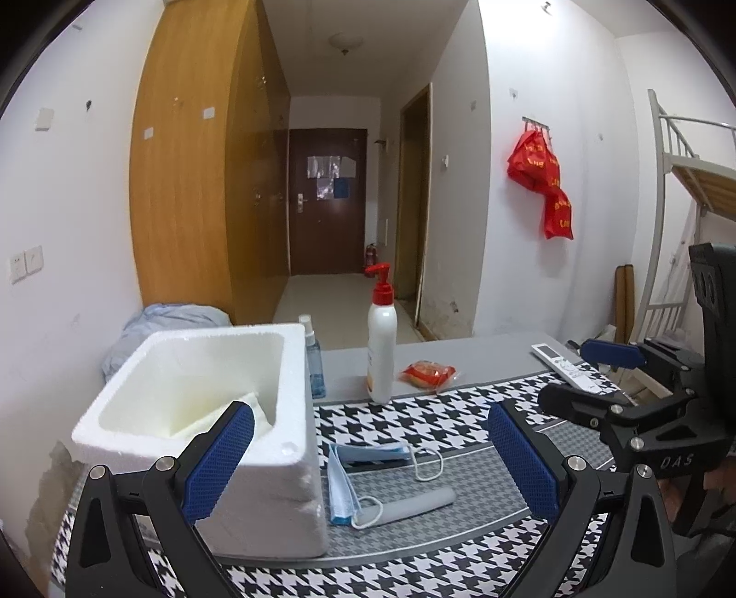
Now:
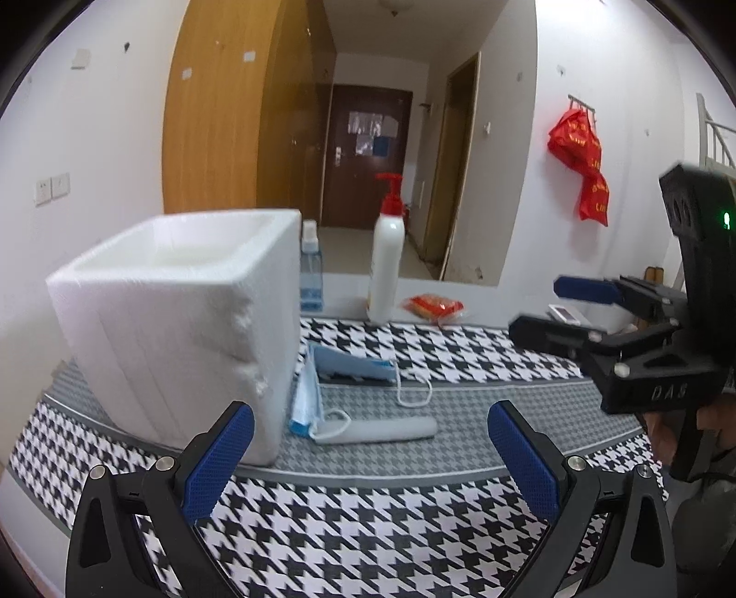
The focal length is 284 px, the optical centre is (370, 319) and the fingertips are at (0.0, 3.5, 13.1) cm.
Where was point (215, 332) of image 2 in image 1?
[284, 491]
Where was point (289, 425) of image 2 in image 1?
[331, 519]
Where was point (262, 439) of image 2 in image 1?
[319, 541]
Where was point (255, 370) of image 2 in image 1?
[315, 503]
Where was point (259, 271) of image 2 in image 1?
[307, 431]
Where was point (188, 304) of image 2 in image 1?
[259, 480]
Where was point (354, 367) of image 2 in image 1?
[374, 456]
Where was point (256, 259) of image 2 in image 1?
[302, 425]
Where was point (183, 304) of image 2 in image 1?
[254, 480]
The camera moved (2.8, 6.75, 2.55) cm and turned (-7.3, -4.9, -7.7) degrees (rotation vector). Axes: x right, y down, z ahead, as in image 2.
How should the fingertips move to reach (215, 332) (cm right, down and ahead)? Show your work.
Same point in image 1: (284, 491)
Lens distortion: too large to triangulate
Estimated depth ≈ 12.6 cm
Right of the camera ≈ -7.7 cm
Down from the camera ≈ 0.6 cm
From the fingertips = (right, down, depth) - fingertips = (-7.7, 0.6, 12.6) - (0.0, 3.5, 13.1) = (-7.7, -2.9, -0.5) cm
If I closed now, would that point be between the fingertips? no
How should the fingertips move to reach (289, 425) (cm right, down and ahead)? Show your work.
Same point in image 1: (331, 519)
Lens distortion: too large to triangulate
Estimated depth ≈ 22.2 cm
Right of the camera ≈ -6.8 cm
Down from the camera ≈ 8.9 cm
From the fingertips = (right, down, depth) - fingertips = (-6.8, 8.9, 22.2) - (0.0, 3.5, 13.1) = (-6.8, 5.4, 9.1) cm
If I closed now, would that point be between the fingertips? no
